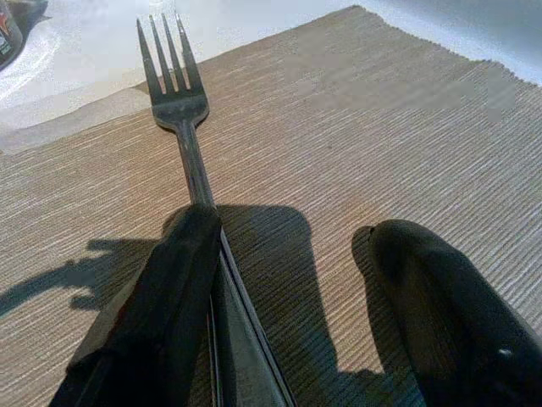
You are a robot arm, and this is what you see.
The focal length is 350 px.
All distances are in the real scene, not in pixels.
The straight-line distance between pixel 392,101 and pixel 428,281 is 105 millimetres.
Checking pixel 268,93 against pixel 385,266, the farther from the camera turns out to be pixel 268,93.
Comparing pixel 392,101 with pixel 407,181, the nearer to the camera is pixel 407,181.
The estimated depth of pixel 294,289 from the camera is 101 millimetres.
In this image, the depth of pixel 389,384 is roughly 85 millimetres.
